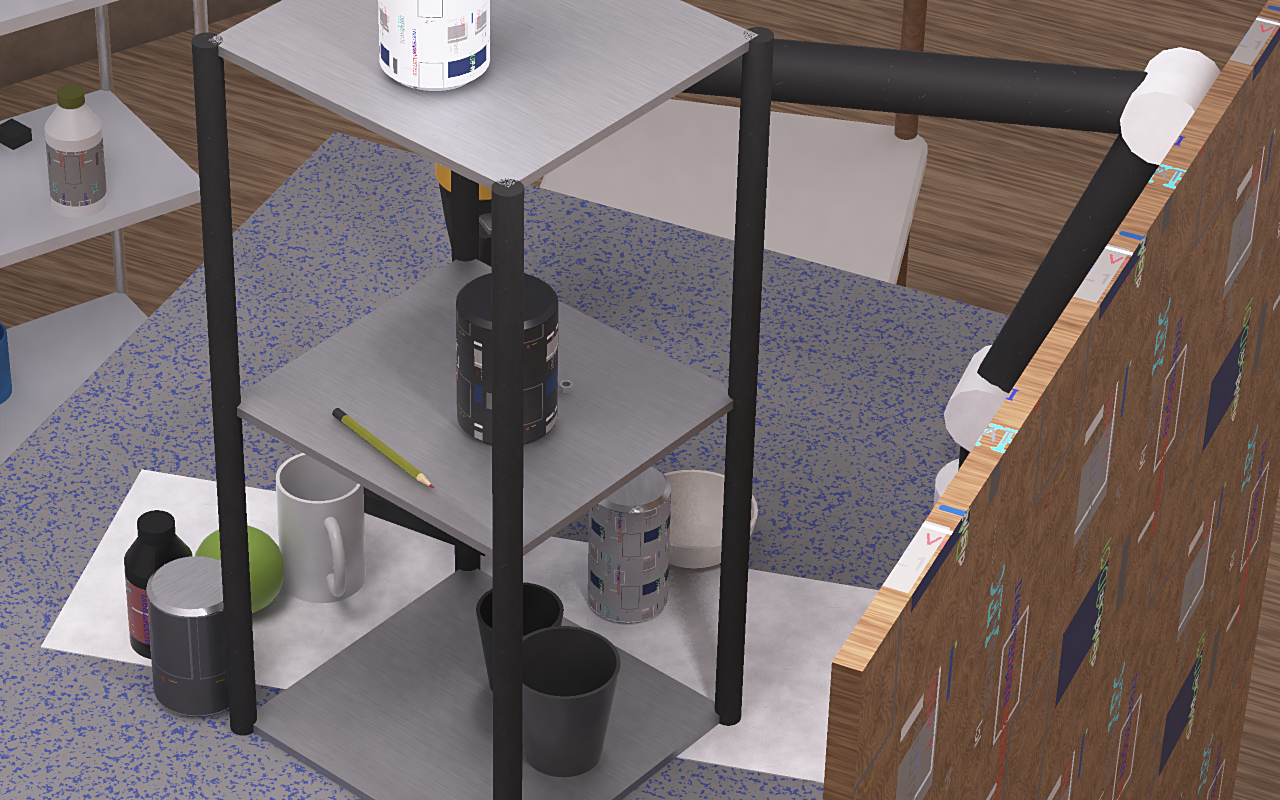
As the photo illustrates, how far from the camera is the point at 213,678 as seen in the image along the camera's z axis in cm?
299.5

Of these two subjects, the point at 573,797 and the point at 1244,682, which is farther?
the point at 1244,682

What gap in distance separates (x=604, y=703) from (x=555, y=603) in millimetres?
127

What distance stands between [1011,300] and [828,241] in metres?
0.78

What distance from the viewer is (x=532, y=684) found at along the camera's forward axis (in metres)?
2.97

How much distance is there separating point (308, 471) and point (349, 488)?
0.120 ft

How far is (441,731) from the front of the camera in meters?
3.00

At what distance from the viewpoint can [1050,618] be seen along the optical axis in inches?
108.10

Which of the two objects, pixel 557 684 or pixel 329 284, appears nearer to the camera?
pixel 557 684

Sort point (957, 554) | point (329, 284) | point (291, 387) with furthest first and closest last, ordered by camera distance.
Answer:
1. point (329, 284)
2. point (291, 387)
3. point (957, 554)

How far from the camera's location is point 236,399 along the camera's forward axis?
9.231 ft

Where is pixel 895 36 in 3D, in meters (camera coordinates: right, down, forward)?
(0.383, -0.545, 5.710)

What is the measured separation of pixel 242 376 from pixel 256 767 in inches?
20.56

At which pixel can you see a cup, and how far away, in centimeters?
[567,698], 289.5 centimeters

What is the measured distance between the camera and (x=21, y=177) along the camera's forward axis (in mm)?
4275

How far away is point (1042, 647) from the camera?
274.7 centimetres

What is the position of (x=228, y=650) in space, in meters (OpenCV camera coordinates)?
(-0.319, 0.194, 2.956)

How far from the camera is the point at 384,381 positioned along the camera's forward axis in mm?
2848

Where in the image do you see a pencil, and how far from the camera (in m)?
[380, 446], 2.772 m
